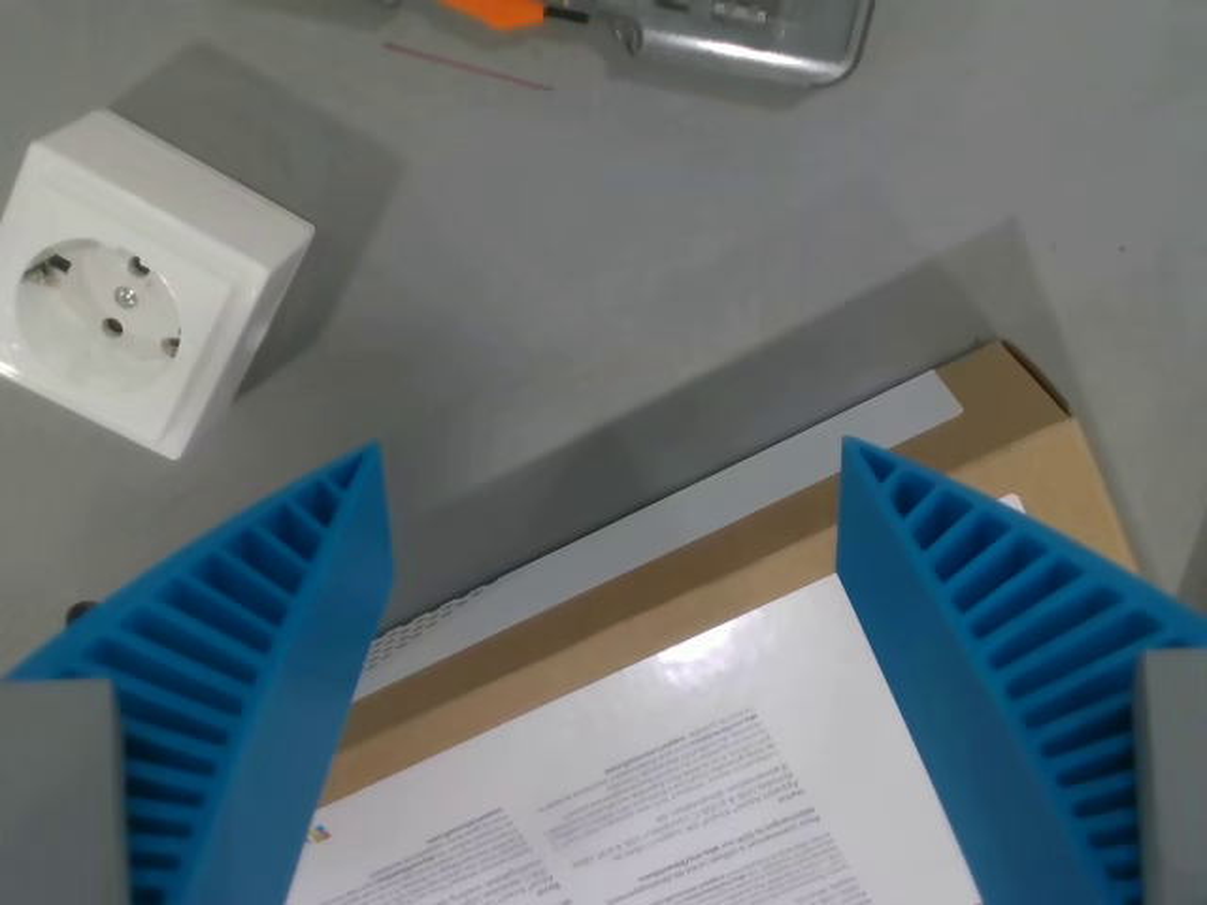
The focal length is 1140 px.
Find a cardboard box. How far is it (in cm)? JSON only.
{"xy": [1011, 442], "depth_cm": 29.0}
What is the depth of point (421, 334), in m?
0.34
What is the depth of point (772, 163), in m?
0.32
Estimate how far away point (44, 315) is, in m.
0.29
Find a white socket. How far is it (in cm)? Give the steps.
Location: (148, 268)
Endpoints: (65, 406), (189, 156)
Apparent size = sqrt((189 - 65)**2 + (406 - 156)**2) = 279 px
Real size ~ 7.5 cm
Depth = focal length * real size / apparent size = 1140 * 7.5 / 279 = 30.6 cm
